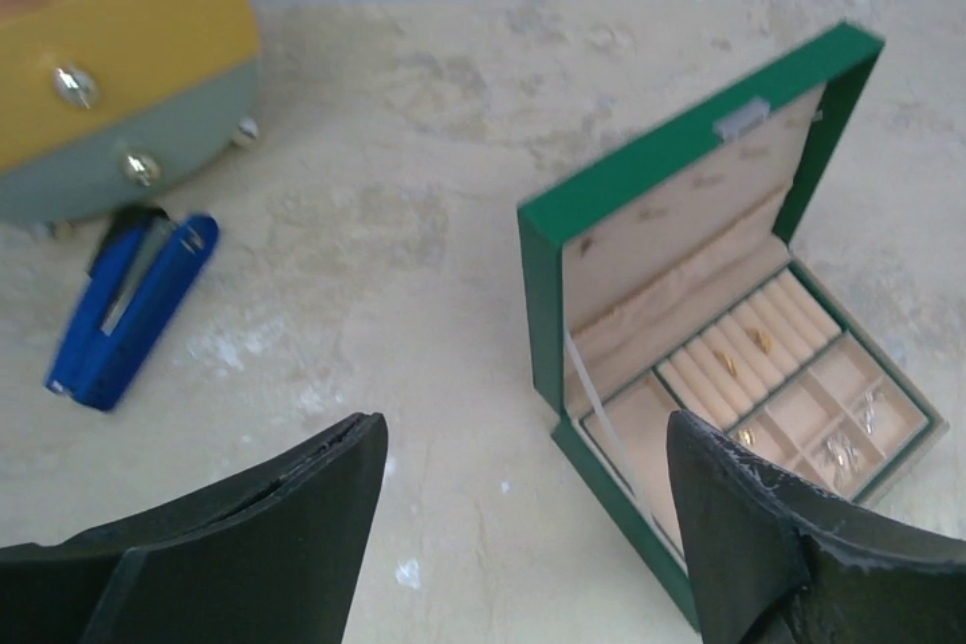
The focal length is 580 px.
Prompt: My fingers vs the box at (x=686, y=321): how far apart, left to right? Roughly is fine.
Response: 102 mm right

Prompt: At what distance from the camera does the box at (x=686, y=321) appear? Roughly is fine.
Response: 411 mm

